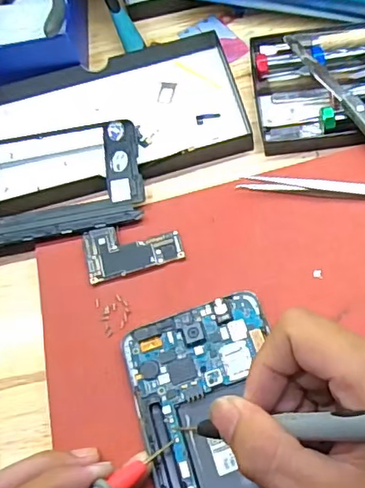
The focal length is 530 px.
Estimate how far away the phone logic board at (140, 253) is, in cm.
31.1
